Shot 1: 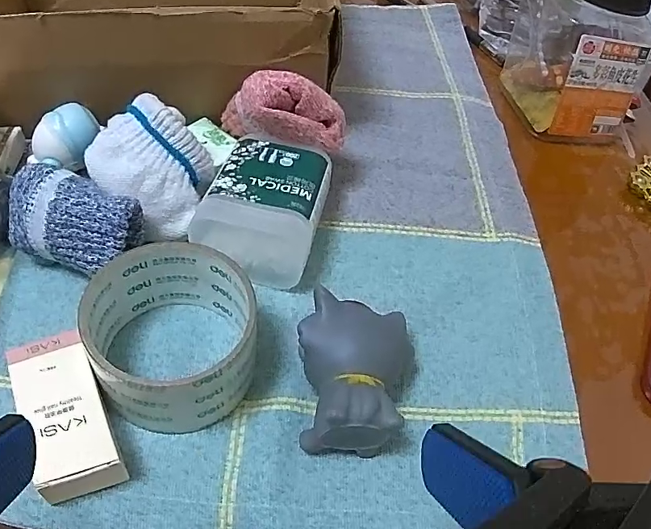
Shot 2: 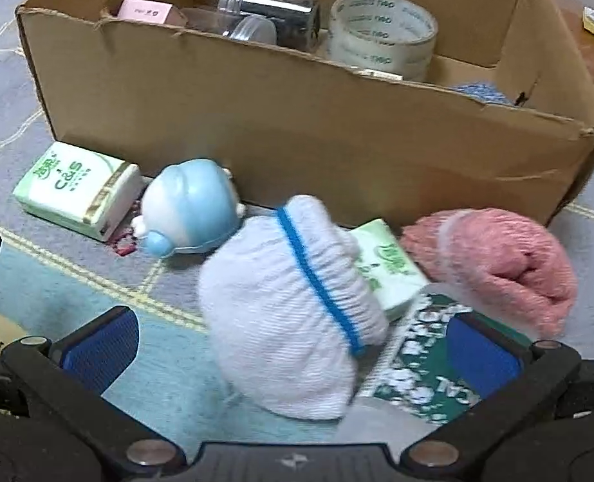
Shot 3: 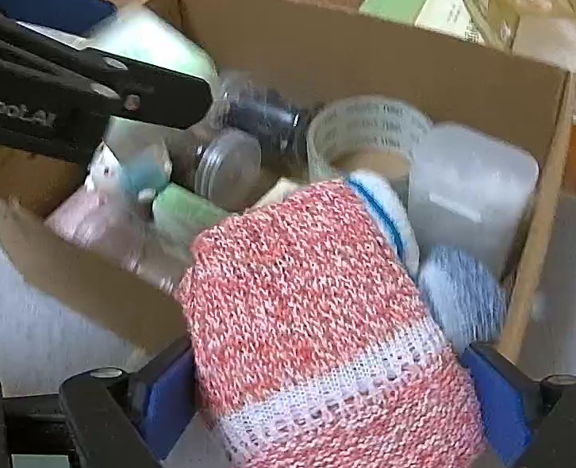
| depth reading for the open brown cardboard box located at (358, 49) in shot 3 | 36.8 centimeters |
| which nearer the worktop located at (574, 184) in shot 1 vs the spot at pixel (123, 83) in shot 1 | the spot at pixel (123, 83) in shot 1 |
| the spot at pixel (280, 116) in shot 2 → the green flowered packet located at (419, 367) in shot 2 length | 11.9 centimeters |
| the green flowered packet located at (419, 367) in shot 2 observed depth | 17.1 centimeters |
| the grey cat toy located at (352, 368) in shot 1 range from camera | 26.8 centimeters |
